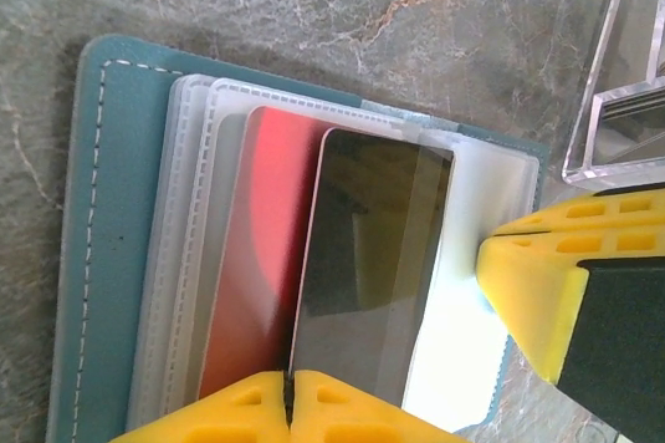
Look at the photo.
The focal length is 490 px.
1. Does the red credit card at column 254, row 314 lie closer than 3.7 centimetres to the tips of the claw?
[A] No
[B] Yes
B
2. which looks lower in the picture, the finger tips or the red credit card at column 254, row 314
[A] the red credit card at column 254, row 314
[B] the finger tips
B
